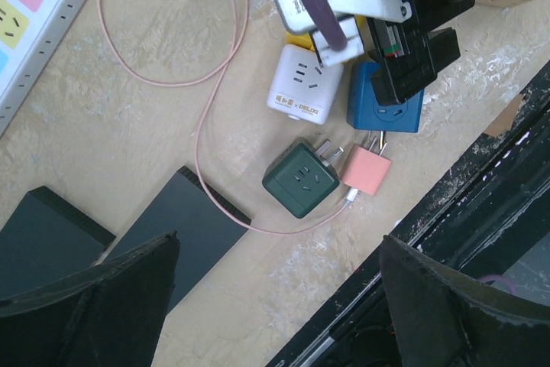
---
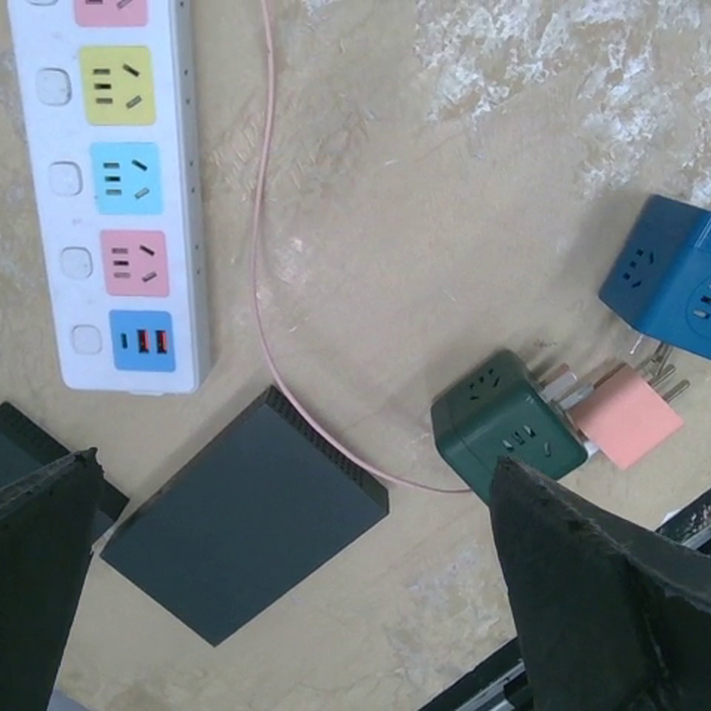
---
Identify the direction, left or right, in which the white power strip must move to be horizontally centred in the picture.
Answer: right
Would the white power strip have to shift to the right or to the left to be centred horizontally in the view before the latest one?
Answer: right
